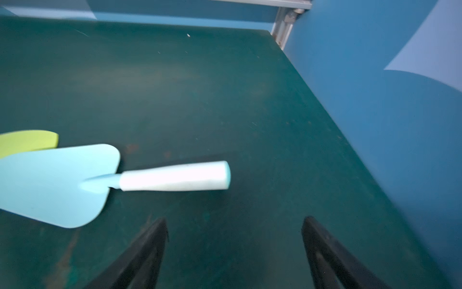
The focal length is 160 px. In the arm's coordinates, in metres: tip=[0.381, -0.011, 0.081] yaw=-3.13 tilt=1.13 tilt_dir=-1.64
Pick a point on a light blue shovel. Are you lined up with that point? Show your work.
Light blue shovel: at (62, 182)
Spot straight below the gripper: (219, 239)
Gap right in the picture: about -0.145 m
Gap up in the picture: about 0.040 m
Picture right, in the arm's axes = (cos(yaw), sin(yaw)) = (cos(-3.13), sin(-3.13)) = (-1.000, -0.012)
Picture up, in the arm's axes = (-sin(yaw), cos(yaw)) = (0.012, -1.000)
Move = gap right * picture right + gap up * picture up = -0.145 * (-1.000, -0.012) + 0.040 * (0.012, -1.000) = (0.145, -0.038) m
New position = tip + move = (0.381, -0.011) + (0.145, -0.038) = (0.526, -0.049) m
Distance to move = sqrt(0.145^2 + (-0.038)^2) = 0.150 m
Lined up (within 0.02 m)? 0.150 >= 0.02, so no
